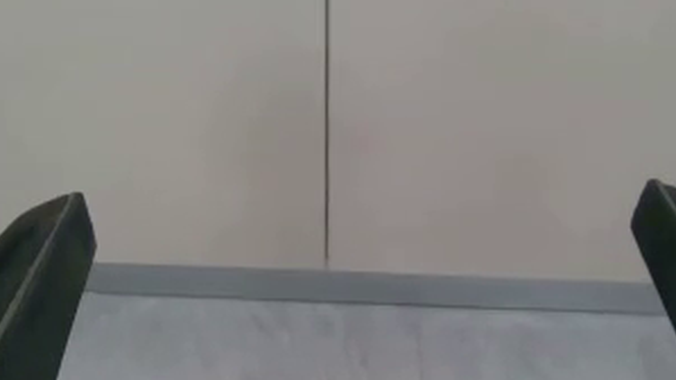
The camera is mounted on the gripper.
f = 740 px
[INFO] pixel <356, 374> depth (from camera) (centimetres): 94
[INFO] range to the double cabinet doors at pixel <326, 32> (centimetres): 71
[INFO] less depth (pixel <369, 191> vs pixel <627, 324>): pixel <369, 191>
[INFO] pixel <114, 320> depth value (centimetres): 101
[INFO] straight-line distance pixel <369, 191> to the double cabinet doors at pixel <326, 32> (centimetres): 20
